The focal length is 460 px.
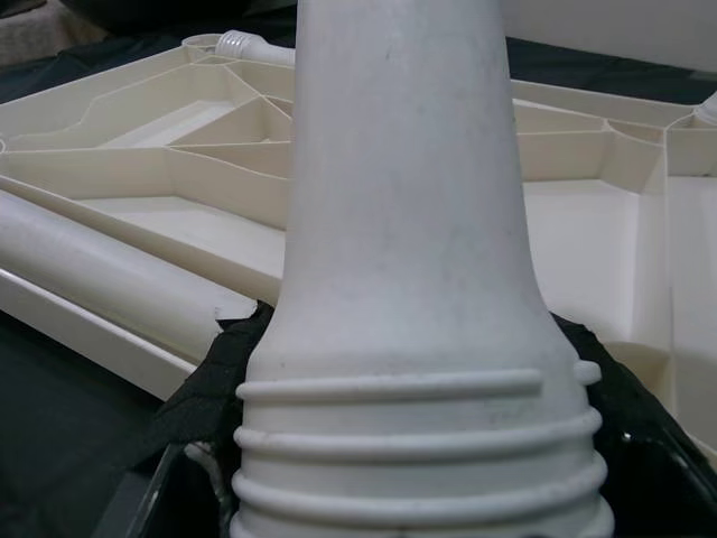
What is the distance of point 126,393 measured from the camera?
180mm

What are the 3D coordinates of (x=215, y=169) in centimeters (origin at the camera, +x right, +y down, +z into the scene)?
(-8.4, -5.7, 25.8)

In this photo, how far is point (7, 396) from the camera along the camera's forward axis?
0.182 meters

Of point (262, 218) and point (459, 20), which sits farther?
point (262, 218)

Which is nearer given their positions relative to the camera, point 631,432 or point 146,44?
point 631,432

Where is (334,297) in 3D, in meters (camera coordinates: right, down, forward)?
(-0.004, 0.004, 0.062)

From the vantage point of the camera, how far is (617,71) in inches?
19.82

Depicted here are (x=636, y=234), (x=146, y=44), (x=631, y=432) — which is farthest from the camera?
(x=146, y=44)

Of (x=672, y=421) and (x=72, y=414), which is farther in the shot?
(x=72, y=414)

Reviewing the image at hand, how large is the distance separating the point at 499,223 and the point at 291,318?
32mm

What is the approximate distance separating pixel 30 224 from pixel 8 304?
37 mm

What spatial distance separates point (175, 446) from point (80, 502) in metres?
0.129

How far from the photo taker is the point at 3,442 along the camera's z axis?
167 millimetres

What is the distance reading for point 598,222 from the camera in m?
0.260

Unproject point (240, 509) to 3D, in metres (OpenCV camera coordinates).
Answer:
(-0.017, 0.033, 0.062)

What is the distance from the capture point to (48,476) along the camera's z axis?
0.158m

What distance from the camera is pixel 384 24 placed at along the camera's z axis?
0.214 ft

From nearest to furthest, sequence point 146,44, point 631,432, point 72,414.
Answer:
point 631,432, point 72,414, point 146,44

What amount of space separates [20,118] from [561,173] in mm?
365

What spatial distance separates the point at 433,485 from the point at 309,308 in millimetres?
27

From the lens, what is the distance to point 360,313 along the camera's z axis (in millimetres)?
59

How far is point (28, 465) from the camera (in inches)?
6.33
